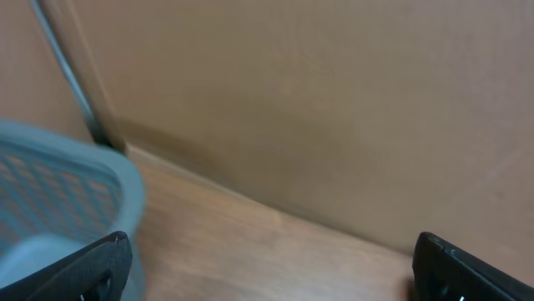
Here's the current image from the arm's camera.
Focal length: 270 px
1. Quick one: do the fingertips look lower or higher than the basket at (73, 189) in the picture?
lower
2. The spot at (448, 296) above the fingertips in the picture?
no
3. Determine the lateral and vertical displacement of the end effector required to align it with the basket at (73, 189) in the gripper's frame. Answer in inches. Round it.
left: 9 in, down: 5 in
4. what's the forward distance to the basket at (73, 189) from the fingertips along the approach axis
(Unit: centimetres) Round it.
21 cm
